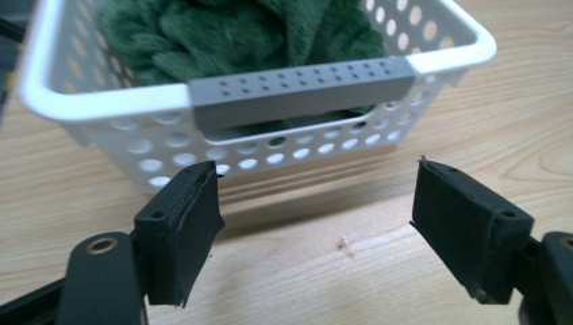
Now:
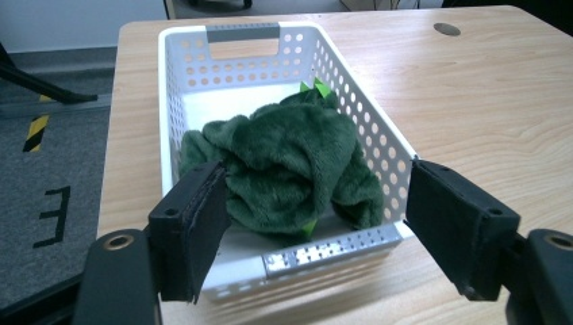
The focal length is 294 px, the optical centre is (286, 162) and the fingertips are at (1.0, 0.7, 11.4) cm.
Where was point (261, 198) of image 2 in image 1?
[207, 36]
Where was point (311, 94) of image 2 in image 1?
out of view
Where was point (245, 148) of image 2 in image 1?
out of view
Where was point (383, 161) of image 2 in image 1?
[390, 23]
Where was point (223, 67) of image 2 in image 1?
out of view
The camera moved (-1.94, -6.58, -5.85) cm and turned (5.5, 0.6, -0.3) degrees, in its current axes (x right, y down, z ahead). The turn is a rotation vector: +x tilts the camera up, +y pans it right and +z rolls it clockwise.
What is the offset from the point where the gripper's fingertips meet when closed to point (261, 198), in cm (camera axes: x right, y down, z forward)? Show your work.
Match in image 1: (207, 36)
Lens distortion: small
Without the rotation = (207, 36) rotated by (-5.5, -0.6, 0.3) degrees = (207, 67)
Disparity in y = 67 - 198 = -131 px
Pixels from centre = 67 - 162 = -95 px
Depth = (focal length * move down - pixels from centre * move ahead) / disparity = (294 * (-6.58) - (-95) * (-5.85)) / (-131) = (-1934.52 - 555.75) / (-131) = -2490.27 / (-131) = 19.0 cm
Right of the camera = (x - centre x) * depth / focal length = (261 - 286) * 19.0 / 294 = -1.6 cm
Down from the camera = (y - centre y) * depth / focal length = (198 - 162) * 19.0 / 294 = 2.3 cm
From the fingertips = (right, down, depth) - fingertips = (-1.6, 2.3, 19.0) - (1.0, 0.7, 11.4) = (-2.6, 1.6, 7.6) cm
Between the fingers? no
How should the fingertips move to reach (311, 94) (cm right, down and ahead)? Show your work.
Match in image 1: out of view, so can't triangulate
Depth by eye ~ 29.0 cm
Right of the camera = (x - centre x) * depth / focal length = (311 - 286) * 29.0 / 294 = 2.5 cm
Down from the camera = (y - centre y) * depth / focal length = (94 - 162) * 29.0 / 294 = -6.7 cm
From the fingertips = (right, down, depth) - fingertips = (2.5, -6.7, 29.0) - (1.0, 0.7, 11.4) = (1.5, -7.4, 17.6) cm
Between the fingers? no
